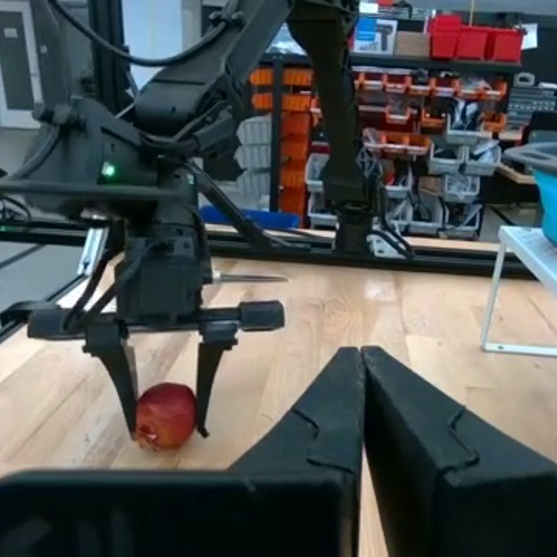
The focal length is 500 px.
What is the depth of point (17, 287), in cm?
260.5
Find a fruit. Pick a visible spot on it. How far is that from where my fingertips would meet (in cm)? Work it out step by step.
Where the fingertips would meet: at (356, 365), depth ≈ 10.9 cm
Fruit: at (167, 403), depth ≈ 36.5 cm
Forward = object depth − fingertip depth = 36.5 − 10.9 = 25.6 cm
Right of the fingertips ≈ -11.4 cm
Down from the fingertips ≈ 7.1 cm
Straight-line distance = √(forward² + right² + down²) = √(25.6² + (-11.4)² + 7.1²) = 28.9 cm
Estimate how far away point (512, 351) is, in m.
0.537
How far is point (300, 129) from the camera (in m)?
2.613
